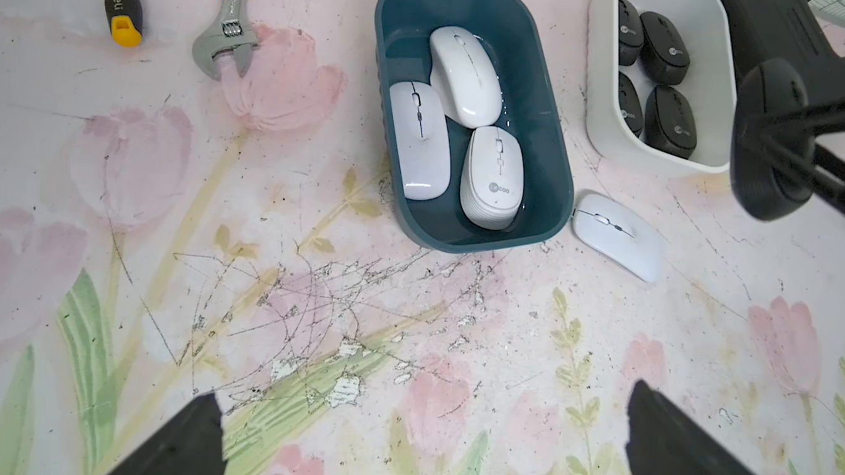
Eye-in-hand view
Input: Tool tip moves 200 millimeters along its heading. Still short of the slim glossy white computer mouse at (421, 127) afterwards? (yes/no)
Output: yes
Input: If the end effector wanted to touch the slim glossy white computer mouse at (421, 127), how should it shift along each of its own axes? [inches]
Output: left by 0.2 inches, down by 2.0 inches, forward by 12.3 inches
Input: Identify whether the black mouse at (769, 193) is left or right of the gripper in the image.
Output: right
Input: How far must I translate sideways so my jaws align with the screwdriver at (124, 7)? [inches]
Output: left by 9.9 inches
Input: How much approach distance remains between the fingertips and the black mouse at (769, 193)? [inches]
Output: approx. 6.6 inches
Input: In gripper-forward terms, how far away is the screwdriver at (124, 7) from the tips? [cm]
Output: approx. 31.2 centimeters
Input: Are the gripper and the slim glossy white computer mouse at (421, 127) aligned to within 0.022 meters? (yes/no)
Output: no
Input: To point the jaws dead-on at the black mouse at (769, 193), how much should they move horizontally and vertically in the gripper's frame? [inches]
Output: right by 8.4 inches, down by 1.5 inches
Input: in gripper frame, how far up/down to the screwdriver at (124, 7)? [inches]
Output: up by 1.9 inches
